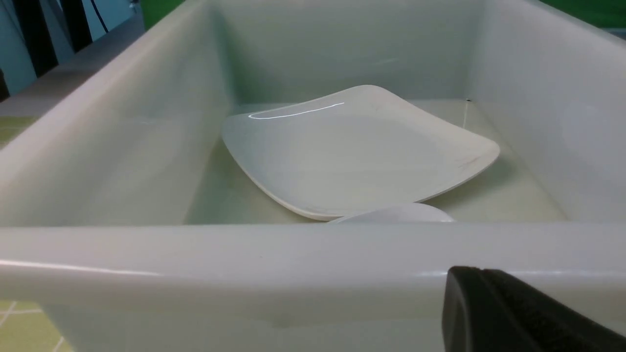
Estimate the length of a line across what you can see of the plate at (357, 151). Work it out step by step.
True size ≈ 24.0 cm
Edge pixels: (246, 174), (461, 128)
Size in pixels = √((461 − 246)² + (174 − 128)²) = 220 px
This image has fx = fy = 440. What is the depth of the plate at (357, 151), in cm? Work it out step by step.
Depth = focal length × true size / size in pixels = 440 × 24.0 / 220 = 48.0 cm
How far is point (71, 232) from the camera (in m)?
0.162
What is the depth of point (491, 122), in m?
0.541
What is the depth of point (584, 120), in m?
0.368
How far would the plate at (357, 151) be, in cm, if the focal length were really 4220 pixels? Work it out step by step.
Depth = focal length × true size / size in pixels = 4220 × 24.0 / 220 = 460.4 cm
